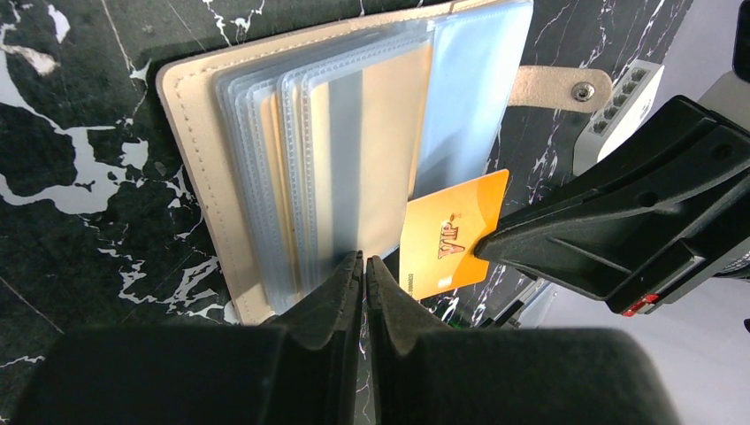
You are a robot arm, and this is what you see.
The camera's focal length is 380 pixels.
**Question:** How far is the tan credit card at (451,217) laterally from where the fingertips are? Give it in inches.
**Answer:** 1.6 inches to the right.

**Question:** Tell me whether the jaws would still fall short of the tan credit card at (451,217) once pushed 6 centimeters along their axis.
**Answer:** No.

